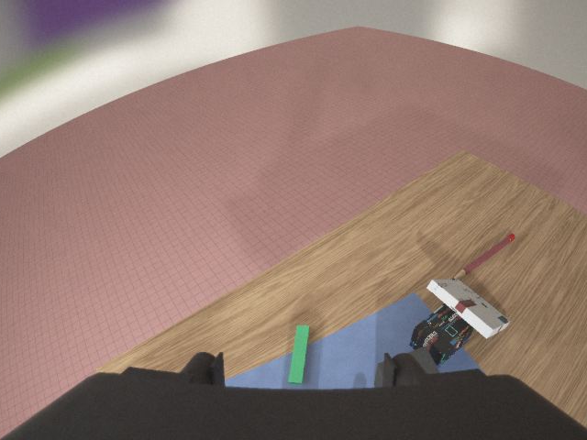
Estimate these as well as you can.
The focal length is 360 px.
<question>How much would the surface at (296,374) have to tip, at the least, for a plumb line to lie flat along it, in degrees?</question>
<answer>90</answer>
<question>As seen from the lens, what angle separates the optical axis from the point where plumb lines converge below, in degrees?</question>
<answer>50</answer>
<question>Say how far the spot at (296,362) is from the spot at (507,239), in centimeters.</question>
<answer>35.5</answer>
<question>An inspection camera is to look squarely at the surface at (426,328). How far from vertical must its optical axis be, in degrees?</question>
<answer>0</answer>
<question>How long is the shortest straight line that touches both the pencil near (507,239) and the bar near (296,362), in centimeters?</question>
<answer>19.6</answer>
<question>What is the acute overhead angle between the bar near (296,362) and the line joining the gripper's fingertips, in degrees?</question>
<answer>84</answer>
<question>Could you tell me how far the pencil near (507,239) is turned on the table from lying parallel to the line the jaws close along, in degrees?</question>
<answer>29</answer>
